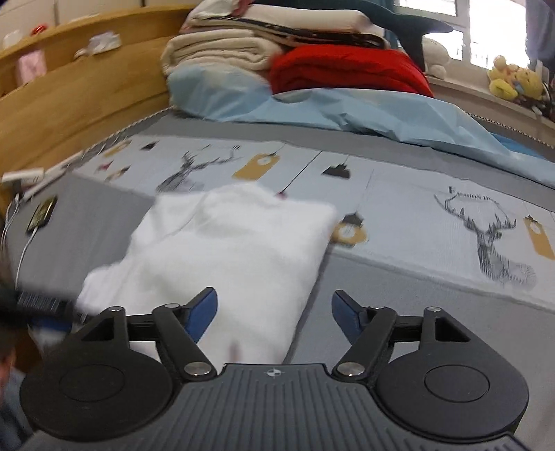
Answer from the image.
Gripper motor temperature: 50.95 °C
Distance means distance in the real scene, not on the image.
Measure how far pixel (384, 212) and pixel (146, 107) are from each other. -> 47.5 inches.
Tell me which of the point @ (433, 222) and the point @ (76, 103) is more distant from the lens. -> The point @ (76, 103).
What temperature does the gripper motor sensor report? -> 50.95 °C
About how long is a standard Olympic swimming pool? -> A standard Olympic swimming pool is 50 metres long.
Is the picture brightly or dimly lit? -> Brightly lit
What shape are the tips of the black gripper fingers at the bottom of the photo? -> They are rounded, like blunt knobs.
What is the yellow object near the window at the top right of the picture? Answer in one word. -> Toy
